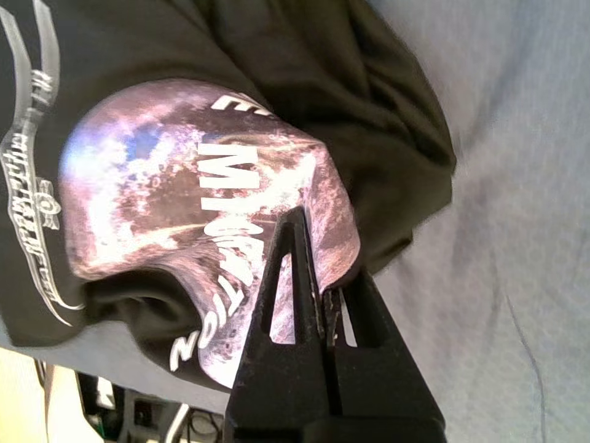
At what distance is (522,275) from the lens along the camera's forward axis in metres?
0.225

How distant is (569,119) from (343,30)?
0.119 metres

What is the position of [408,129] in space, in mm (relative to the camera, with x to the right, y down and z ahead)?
(51, -41, 182)

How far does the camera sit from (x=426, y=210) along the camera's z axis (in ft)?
0.625

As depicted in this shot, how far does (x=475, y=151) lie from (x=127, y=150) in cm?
16.8

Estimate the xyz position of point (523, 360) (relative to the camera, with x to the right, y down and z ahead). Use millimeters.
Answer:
(135, 82, 240)

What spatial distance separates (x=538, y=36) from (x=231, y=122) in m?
0.151

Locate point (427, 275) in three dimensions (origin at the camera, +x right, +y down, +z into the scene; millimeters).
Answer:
(77, 32, 236)

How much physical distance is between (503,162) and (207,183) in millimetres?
154

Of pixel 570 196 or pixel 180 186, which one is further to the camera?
pixel 570 196

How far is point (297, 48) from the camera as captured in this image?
0.562ft

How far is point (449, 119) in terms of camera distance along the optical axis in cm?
20.6

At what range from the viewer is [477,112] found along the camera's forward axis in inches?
7.97

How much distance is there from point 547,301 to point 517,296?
1.6 centimetres

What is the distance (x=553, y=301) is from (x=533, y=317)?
0.014 metres

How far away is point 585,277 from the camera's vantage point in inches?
8.59

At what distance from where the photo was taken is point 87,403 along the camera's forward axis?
0.822 m

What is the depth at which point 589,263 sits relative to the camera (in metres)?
0.216

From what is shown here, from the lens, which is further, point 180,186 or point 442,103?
point 442,103

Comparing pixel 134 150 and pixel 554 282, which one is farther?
pixel 554 282

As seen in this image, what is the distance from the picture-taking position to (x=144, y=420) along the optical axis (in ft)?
2.514
